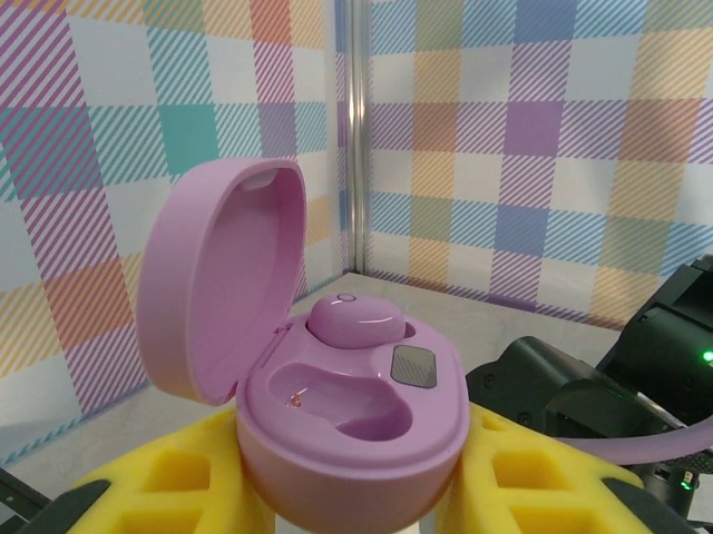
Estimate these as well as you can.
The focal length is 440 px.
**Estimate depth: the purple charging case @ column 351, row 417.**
7.3 cm

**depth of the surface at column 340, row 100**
86.1 cm

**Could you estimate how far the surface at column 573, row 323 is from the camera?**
70.3 cm

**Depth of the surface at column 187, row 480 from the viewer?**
6.8 cm

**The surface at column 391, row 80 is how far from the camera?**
83.9 cm

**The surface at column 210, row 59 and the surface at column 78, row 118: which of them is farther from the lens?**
the surface at column 210, row 59

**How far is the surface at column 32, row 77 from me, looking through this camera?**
43.2 cm

